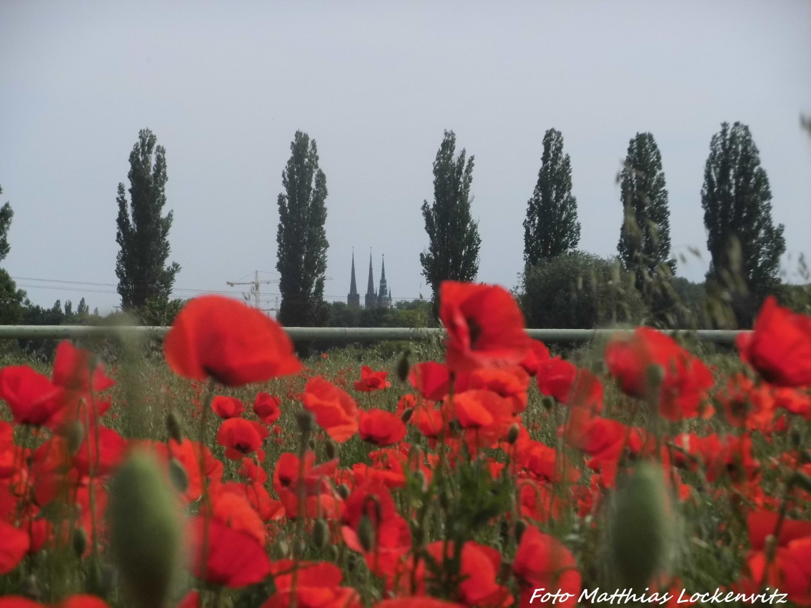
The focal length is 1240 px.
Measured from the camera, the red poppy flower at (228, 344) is 0.703 m away.
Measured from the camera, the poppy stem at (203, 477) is 0.702 m away.
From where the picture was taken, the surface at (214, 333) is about 0.704 m away.
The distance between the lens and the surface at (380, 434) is 0.757 m.
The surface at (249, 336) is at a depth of 0.703 m.
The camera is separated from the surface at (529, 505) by 0.746 m.
